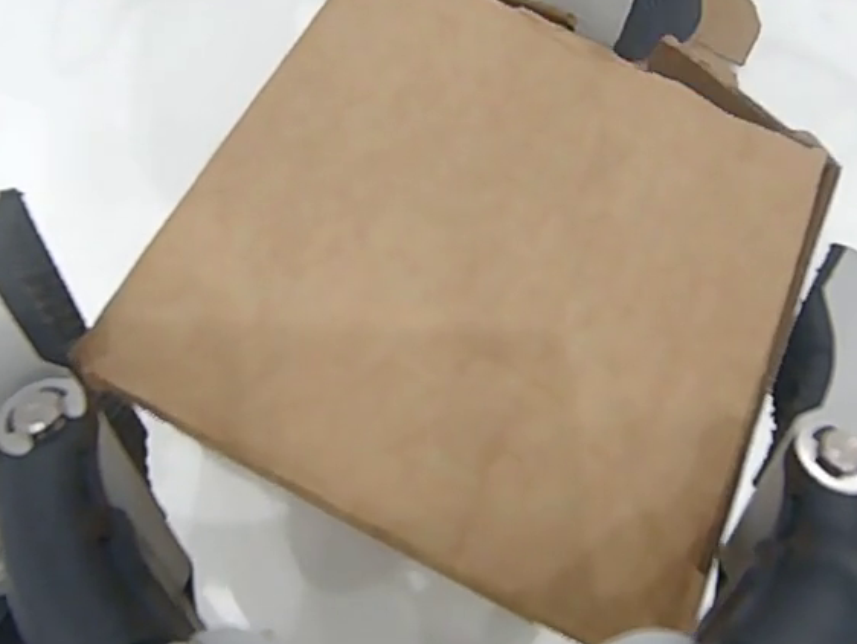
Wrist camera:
Query: For this image, determine the depth of the carton seen at (x=465, y=313). (in centimeters)
Result: 9.4 centimetres
Query: Do you know how wide the carton seen at (x=465, y=313) is, in centimeters?
Result: 8.2 centimetres
